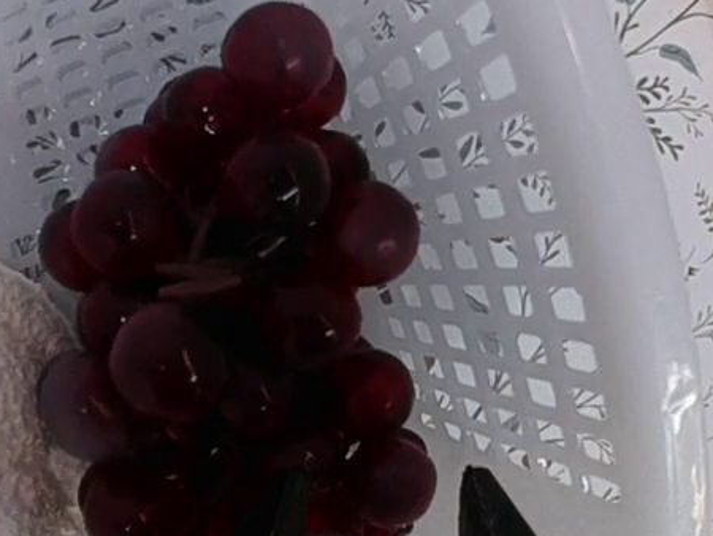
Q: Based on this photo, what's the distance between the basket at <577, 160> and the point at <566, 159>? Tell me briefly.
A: The distance is about 2 mm.
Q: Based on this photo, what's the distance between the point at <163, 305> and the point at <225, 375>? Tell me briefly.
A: The distance is about 16 mm.
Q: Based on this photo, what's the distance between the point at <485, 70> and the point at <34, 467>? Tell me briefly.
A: The distance is about 126 mm.
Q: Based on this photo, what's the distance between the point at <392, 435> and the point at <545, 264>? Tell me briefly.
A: The distance is about 47 mm.
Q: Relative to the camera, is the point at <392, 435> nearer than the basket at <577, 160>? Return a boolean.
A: False
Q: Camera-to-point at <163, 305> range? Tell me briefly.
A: 90 mm.
